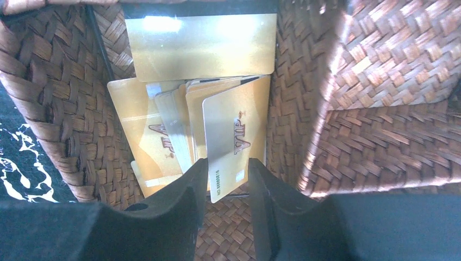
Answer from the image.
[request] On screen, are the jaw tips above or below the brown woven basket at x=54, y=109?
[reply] below
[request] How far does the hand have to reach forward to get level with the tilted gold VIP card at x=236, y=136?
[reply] 2.3 cm
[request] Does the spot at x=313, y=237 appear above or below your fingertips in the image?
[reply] below
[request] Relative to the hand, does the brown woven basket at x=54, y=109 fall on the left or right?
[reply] left
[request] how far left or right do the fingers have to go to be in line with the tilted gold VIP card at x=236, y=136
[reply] 1.2 cm right
